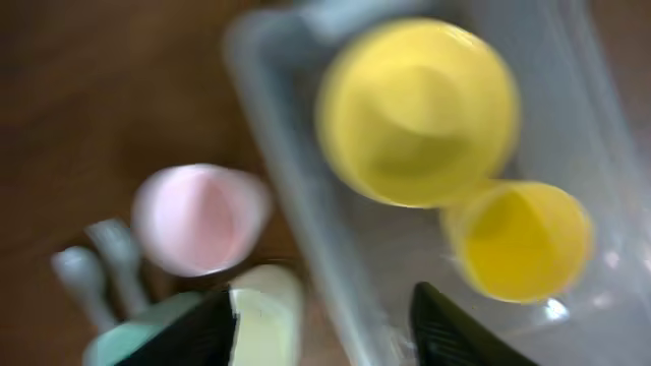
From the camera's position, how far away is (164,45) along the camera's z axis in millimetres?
303

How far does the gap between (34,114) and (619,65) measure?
0.532m

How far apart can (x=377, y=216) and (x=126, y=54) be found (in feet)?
0.914

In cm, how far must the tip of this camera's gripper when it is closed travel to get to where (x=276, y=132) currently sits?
13.9

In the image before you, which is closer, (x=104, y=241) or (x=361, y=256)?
(x=361, y=256)

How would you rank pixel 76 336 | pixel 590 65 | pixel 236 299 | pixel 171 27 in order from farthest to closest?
pixel 76 336 > pixel 171 27 > pixel 590 65 > pixel 236 299

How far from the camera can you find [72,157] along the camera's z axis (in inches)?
12.79

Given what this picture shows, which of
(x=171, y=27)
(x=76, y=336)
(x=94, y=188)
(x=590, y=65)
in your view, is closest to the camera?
(x=590, y=65)

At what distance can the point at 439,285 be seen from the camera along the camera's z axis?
29.9 centimetres

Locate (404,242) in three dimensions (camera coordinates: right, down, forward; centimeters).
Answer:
(7.0, 5.3, 29.9)

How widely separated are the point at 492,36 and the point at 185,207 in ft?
0.921

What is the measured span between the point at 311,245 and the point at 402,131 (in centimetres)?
13.2

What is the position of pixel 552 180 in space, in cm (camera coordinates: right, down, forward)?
(19.3, -0.3, 27.9)

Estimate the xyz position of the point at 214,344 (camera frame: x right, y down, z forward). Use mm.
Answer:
(-27, 38, 78)

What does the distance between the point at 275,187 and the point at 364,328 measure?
6.22 inches

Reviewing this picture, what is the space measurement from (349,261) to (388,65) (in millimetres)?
173

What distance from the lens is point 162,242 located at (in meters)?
0.238

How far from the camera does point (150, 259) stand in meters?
0.328

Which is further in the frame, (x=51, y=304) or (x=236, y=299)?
(x=51, y=304)

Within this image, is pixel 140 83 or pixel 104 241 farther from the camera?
pixel 104 241

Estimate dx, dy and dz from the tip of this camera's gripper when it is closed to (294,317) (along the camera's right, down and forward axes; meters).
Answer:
(-0.024, 0.068, 0.155)

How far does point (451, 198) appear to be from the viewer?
0.223 m

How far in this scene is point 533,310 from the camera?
29.3 centimetres

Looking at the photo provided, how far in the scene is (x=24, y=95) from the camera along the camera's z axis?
32.3 centimetres

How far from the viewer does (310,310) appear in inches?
12.42

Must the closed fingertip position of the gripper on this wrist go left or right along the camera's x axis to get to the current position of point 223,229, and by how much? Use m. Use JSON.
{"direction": "left", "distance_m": 0.075}

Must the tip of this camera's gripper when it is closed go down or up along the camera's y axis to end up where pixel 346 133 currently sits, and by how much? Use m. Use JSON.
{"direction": "up", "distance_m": 0.070}
